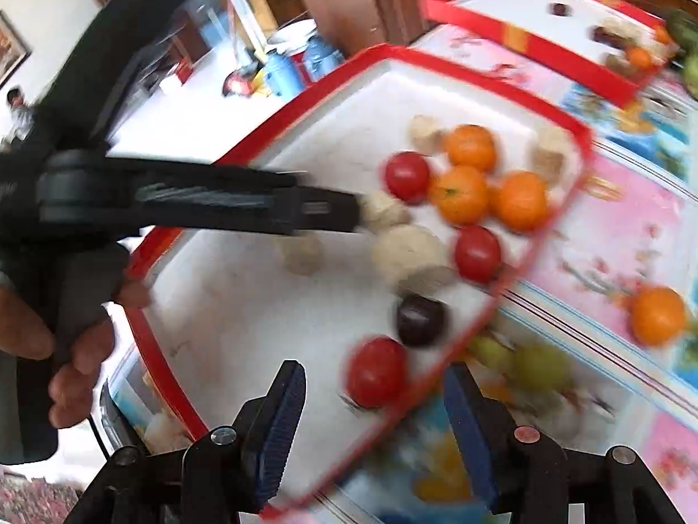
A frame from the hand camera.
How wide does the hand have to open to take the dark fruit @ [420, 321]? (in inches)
1.0 in.

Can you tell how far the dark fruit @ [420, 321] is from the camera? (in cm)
15.9 cm.

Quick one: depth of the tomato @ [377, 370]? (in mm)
150 mm.

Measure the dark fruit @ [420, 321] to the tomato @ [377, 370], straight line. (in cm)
3.1 cm.

